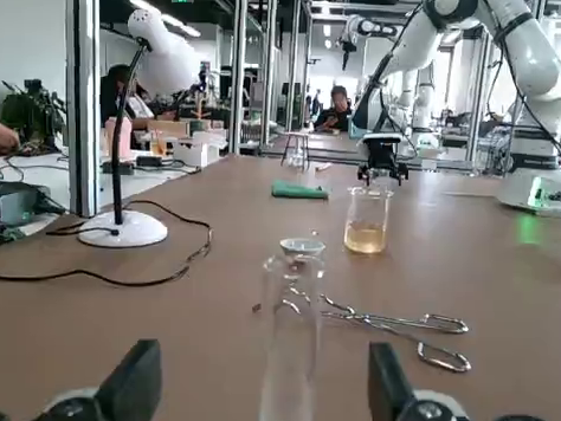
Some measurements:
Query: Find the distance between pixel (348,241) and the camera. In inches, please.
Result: 30.3
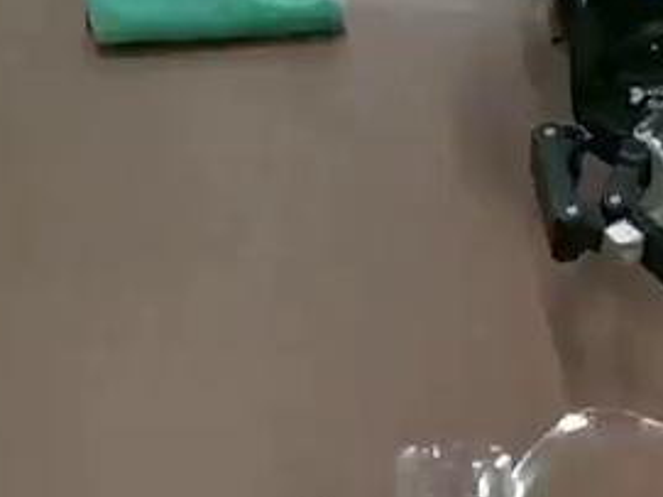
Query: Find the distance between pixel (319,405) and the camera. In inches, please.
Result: 15.9
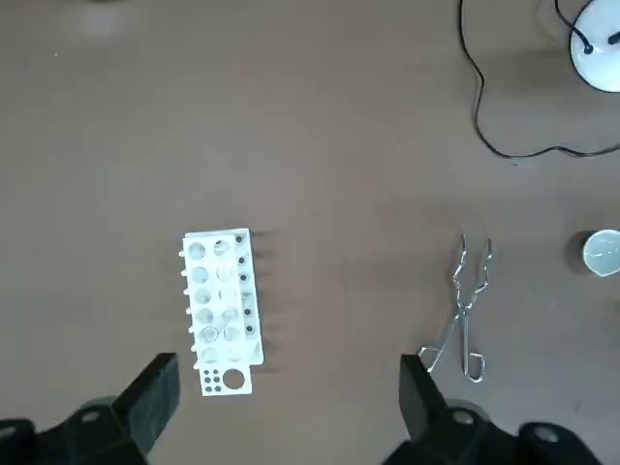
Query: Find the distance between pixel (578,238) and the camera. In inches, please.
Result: 22.2
